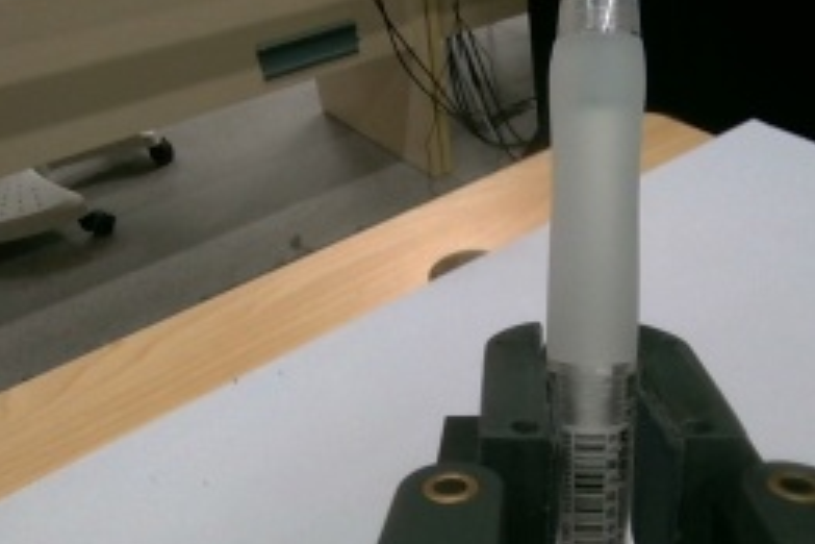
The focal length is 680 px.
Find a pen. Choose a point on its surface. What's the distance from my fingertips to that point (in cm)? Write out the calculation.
Where the fingertips would meet: at (567, 389), depth: about 11.4 cm
Pen: at (597, 67), depth: about 8.2 cm
Forward = object depth - fingertip depth = 8.2 - 11.4 = -3.2 cm
Right of the fingertips: about 0.1 cm
Down from the fingertips: about -4.1 cm
Distance = sqrt(forward^2 + right^2 + down^2) = sqrt((-3.2)^2 + 0.1^2 + (-4.1)^2) = 5.2 cm
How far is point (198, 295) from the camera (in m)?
1.38
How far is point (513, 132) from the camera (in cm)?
184.7
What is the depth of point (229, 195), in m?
1.67
